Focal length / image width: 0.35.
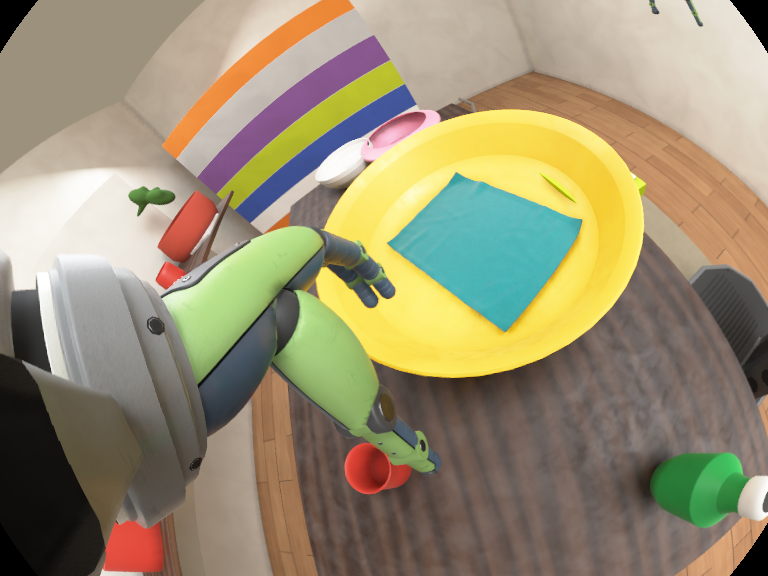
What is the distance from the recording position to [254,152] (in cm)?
190.9

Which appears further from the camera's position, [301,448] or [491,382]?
[301,448]

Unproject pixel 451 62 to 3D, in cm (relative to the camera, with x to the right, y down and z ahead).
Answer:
(73.2, -244.4, 216.3)

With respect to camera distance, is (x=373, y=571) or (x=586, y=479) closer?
(x=586, y=479)

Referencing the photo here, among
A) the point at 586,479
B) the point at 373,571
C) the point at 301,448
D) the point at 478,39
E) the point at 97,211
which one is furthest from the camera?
the point at 478,39

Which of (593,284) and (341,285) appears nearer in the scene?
(593,284)

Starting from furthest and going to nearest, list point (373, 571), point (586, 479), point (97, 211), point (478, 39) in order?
point (478, 39), point (97, 211), point (373, 571), point (586, 479)

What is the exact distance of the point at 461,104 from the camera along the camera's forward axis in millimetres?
2510

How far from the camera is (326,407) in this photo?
0.288 ft

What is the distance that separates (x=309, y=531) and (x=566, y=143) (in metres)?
1.047

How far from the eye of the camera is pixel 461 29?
186.0 centimetres

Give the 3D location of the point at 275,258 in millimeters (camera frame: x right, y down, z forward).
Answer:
(-36, -10, 84)

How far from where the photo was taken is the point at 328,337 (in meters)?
0.082

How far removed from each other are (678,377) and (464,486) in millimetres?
418

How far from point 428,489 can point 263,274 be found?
488mm

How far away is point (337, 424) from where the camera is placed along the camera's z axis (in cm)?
10.1

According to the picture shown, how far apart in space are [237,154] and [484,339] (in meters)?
2.345

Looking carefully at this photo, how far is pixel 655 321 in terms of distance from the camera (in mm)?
306

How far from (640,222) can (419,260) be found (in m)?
0.477

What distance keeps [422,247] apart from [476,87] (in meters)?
3.000

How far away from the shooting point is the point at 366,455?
1.464 ft

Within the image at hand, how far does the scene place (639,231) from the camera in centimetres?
25.8

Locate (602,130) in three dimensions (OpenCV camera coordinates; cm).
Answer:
(169.9, -122.5, 136.7)
